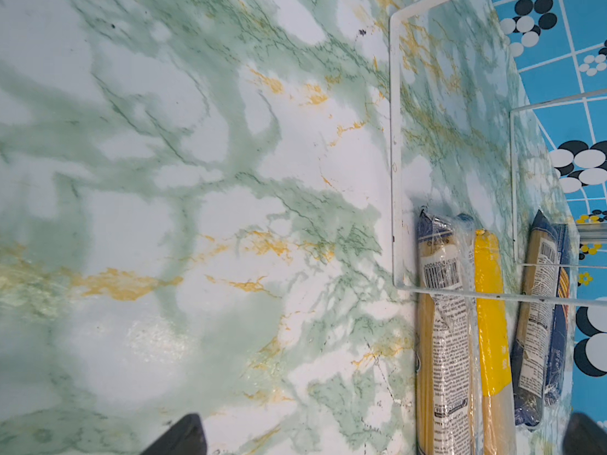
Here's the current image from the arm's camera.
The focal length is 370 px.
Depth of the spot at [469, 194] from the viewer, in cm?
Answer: Around 37.4 cm.
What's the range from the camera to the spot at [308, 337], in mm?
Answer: Around 224 mm.
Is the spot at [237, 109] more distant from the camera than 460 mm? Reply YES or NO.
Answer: NO.
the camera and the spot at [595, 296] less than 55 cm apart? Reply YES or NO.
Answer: NO.
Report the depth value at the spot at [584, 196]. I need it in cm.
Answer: Around 71.8 cm.
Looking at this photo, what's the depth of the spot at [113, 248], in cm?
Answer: Around 16.3 cm.
